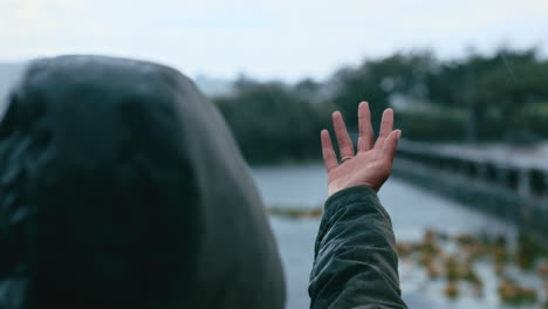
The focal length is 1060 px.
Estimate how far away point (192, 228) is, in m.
1.558
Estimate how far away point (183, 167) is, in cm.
156.0
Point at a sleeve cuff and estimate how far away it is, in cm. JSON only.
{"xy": [350, 196], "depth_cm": 187.5}
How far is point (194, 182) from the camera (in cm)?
156.4
